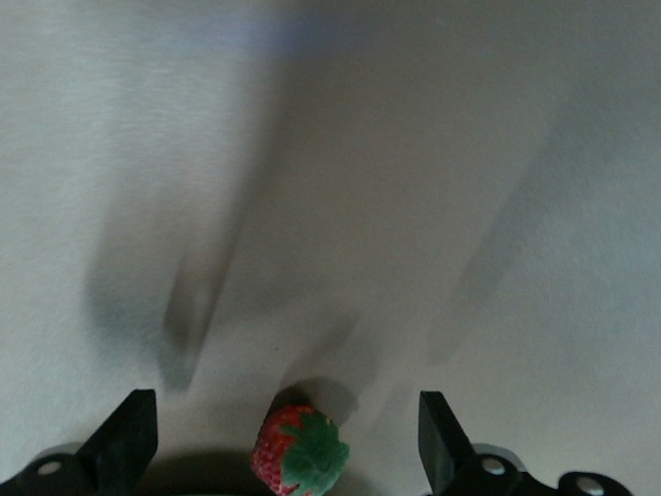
(1) What horizontal-and-vertical displacement aligns the gripper with the red strawberry @ (x=298, y=454)?
Solution: right 4 mm; down 13 mm
